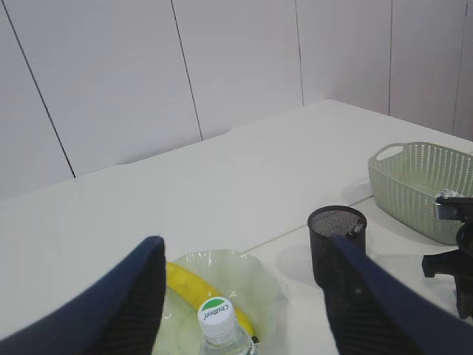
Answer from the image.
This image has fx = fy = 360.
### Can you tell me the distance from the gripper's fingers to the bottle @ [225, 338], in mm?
Close to 227 millimeters.

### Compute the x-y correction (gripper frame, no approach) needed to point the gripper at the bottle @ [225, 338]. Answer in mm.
Shift 13 millimeters to the left and 179 millimeters down.

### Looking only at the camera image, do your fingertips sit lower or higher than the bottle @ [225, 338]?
In the camera image, the fingertips appear higher than the bottle @ [225, 338].

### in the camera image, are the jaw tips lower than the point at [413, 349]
No.

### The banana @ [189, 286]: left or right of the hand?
For the banana @ [189, 286], it's left.

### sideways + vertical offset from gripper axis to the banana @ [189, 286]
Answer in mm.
In the tool frame, pointing the fingers straight at the banana @ [189, 286] calls for a shift of 74 millimeters to the left and 282 millimeters down.

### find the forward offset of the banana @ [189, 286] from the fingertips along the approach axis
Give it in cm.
Something like 33.0 centimeters.

